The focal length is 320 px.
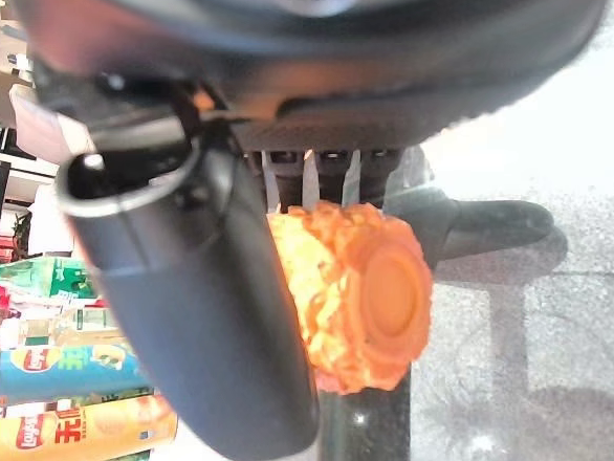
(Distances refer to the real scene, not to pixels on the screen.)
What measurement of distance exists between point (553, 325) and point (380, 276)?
104 mm

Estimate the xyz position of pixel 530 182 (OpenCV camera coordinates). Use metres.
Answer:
(0.111, -0.024, 0.159)

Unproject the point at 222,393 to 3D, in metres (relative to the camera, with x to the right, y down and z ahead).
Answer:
(-0.019, 0.036, 0.068)

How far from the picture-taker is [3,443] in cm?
28.0

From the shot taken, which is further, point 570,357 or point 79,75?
point 570,357

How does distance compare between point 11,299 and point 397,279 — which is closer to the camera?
point 397,279

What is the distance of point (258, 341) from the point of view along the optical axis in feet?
0.221

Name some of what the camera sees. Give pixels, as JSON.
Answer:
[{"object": "orange fruit", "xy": [360, 291]}]

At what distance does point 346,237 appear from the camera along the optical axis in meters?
0.113

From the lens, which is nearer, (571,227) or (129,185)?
(129,185)

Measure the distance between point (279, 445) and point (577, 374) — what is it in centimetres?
14.6

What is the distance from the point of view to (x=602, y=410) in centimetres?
13.9

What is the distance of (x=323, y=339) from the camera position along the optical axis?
0.101 metres

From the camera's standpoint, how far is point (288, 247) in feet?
0.376

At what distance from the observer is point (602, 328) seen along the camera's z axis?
5.50 inches

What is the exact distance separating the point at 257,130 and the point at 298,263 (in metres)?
0.055

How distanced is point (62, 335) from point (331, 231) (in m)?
0.460

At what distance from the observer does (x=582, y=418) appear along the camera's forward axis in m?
0.144
